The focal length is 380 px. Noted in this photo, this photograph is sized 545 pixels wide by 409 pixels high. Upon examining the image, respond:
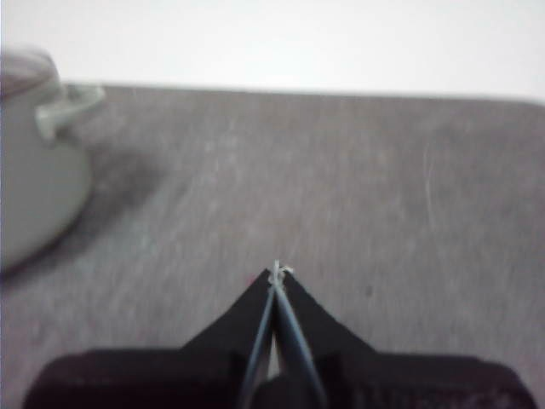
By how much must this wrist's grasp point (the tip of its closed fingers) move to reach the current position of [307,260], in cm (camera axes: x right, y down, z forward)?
(2.4, 2.2, 18.5)

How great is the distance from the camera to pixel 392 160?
480 millimetres

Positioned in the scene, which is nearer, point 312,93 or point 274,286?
point 274,286

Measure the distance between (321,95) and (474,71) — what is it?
0.902 ft

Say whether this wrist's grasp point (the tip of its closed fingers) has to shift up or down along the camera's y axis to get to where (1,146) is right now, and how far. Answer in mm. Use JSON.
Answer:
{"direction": "up", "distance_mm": 63}

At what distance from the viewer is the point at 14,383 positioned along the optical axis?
22.3cm

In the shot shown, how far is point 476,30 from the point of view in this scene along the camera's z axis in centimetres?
65.5

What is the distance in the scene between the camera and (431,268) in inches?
12.30

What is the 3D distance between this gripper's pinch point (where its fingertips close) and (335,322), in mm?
43

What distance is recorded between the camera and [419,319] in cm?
26.8

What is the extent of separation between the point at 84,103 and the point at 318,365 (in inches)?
11.13

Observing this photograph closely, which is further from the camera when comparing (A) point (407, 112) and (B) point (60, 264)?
(A) point (407, 112)

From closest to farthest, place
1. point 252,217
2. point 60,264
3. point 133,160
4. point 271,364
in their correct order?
point 271,364 → point 60,264 → point 252,217 → point 133,160

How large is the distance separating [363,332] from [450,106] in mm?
524

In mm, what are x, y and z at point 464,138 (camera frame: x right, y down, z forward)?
(259, -91, 540)

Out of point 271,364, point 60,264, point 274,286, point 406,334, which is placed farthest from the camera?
point 60,264

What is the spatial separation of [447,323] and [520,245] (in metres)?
0.13

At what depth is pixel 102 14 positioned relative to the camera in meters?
0.69

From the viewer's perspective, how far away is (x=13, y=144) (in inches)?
10.11

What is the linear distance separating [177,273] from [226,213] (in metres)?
0.09

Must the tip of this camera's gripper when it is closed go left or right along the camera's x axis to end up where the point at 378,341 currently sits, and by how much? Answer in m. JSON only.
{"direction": "right", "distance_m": 0.065}

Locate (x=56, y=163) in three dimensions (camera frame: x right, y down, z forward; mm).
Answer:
(-169, -31, 294)

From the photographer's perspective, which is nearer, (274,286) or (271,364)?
(274,286)

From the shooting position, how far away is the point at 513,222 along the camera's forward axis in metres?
0.37

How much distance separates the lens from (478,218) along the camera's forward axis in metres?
0.37

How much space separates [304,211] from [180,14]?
19.69 inches

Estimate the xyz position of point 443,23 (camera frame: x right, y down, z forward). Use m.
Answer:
(0.278, -0.306, 0.655)
